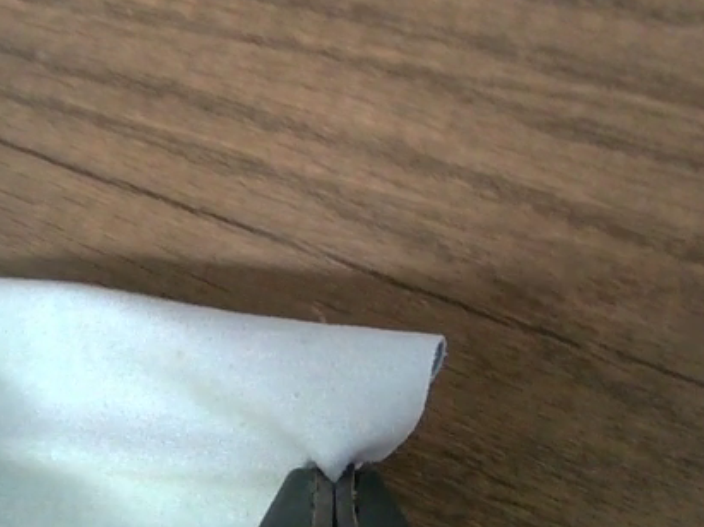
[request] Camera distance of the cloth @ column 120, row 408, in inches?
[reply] Somewhere near 5.0 inches.
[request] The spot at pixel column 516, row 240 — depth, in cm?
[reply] I'd estimate 12.1 centimetres.
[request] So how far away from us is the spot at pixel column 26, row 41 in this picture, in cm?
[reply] 14.7 centimetres, roughly.
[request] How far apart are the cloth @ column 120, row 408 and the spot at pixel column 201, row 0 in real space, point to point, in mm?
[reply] ~85 millimetres
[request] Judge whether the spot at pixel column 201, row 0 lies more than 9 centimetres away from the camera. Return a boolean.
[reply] true
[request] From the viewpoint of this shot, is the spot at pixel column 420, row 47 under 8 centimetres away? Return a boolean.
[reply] false
